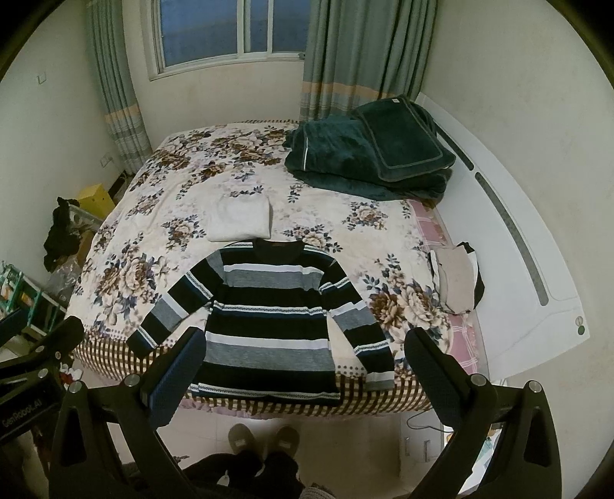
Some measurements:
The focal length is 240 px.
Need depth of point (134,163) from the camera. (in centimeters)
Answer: Roughly 170.5 centimeters
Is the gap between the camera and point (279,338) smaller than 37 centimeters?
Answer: Nope
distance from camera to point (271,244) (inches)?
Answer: Roughly 35.1 inches
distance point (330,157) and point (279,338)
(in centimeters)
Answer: Roughly 81.2 centimeters
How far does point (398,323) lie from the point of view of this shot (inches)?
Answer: Roughly 29.4 inches
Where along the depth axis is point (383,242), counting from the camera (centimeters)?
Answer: Roughly 94.2 centimeters
